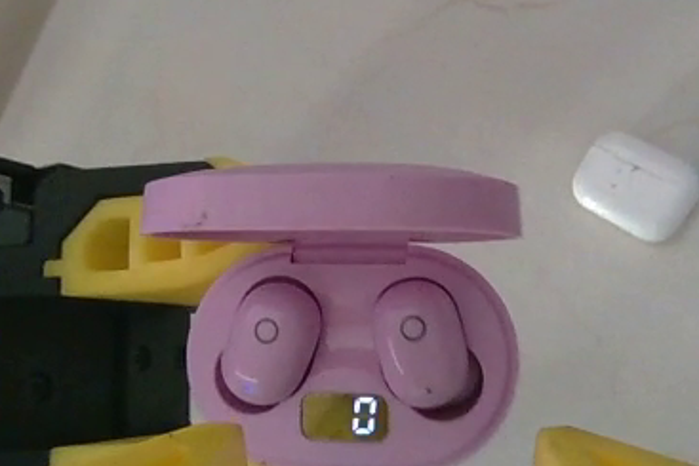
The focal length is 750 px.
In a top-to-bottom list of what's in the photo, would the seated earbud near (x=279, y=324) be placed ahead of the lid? No
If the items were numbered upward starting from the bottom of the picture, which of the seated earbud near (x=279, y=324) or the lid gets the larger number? The lid
